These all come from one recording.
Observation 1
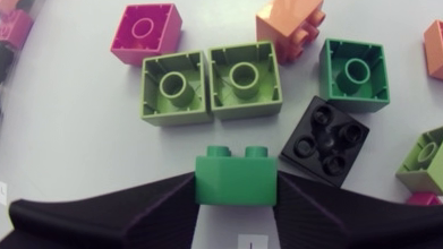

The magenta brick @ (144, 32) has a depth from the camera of 13.7 centimetres.
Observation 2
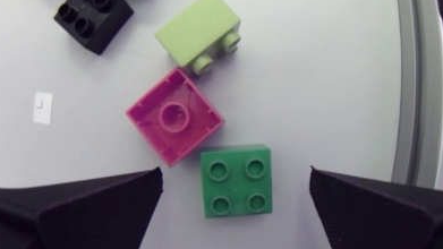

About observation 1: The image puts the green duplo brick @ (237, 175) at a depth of 9.3 centimetres.
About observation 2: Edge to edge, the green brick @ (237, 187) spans 3.1 centimetres.
